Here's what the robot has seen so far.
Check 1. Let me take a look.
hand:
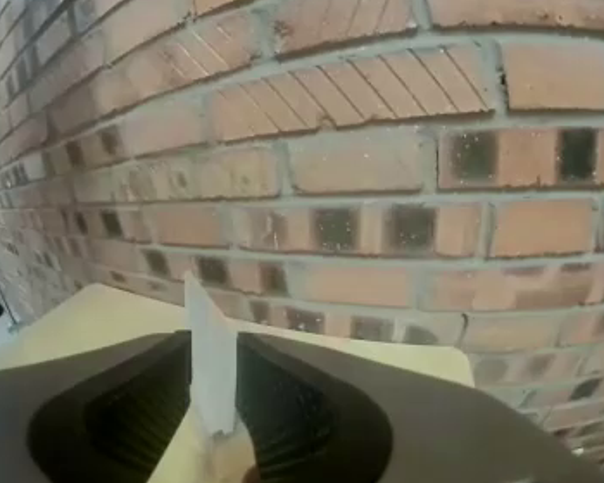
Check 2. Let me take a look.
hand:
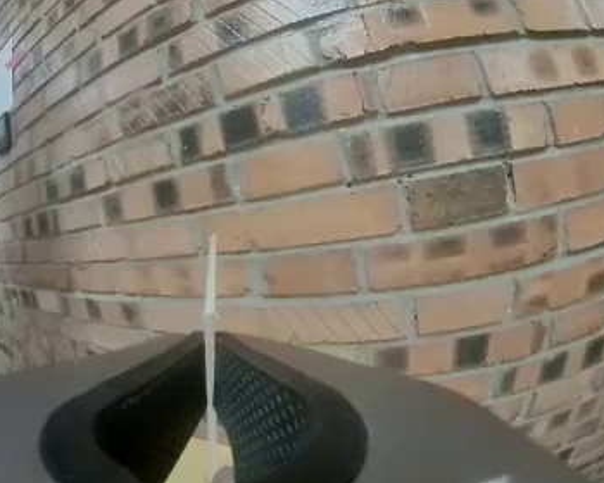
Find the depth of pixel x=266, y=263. 31.0 cm
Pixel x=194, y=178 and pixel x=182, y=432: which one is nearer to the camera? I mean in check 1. Pixel x=182, y=432
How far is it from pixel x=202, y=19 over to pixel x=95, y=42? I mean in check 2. 20.9 cm
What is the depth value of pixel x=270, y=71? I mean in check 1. 19.1 cm
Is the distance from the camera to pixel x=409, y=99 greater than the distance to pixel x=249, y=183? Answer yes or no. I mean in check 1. No
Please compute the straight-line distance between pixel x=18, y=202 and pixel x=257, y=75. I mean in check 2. 60.2 cm
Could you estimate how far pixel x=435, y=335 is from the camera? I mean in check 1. 28.1 cm
